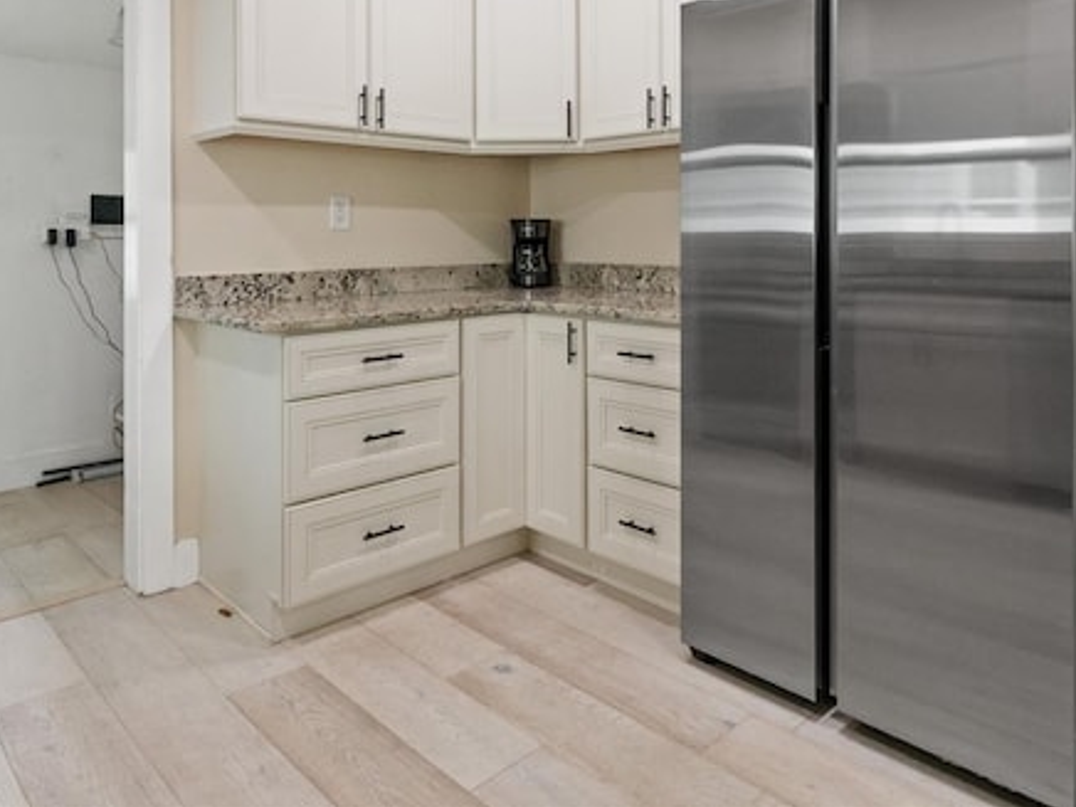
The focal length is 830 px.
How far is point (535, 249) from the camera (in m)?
3.348
